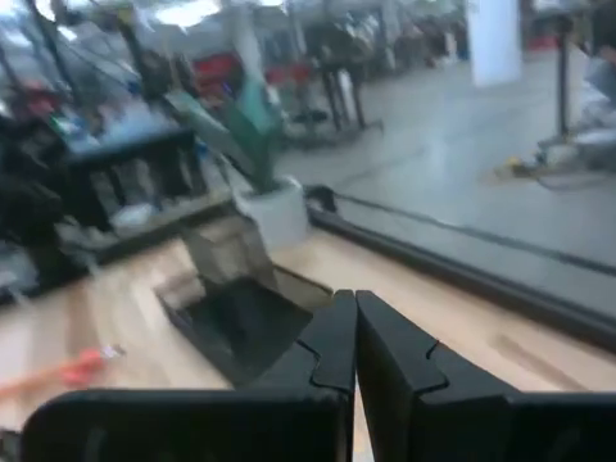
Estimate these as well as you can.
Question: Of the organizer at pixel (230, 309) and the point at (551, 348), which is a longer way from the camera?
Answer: The organizer at pixel (230, 309).

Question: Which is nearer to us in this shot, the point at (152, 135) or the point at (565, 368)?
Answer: The point at (565, 368).

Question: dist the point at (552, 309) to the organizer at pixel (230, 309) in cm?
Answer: 28.3 centimeters.

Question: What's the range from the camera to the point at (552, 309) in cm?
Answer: 32.4 centimeters.

